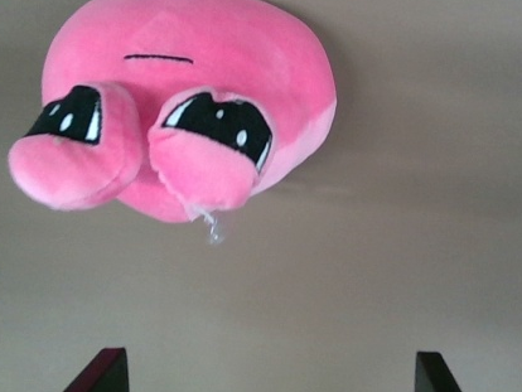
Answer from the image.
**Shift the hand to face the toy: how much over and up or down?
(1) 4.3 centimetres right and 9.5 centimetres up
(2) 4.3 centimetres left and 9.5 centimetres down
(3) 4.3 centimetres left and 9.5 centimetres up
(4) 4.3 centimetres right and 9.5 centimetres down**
3

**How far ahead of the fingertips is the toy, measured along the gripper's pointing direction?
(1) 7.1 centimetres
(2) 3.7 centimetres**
1

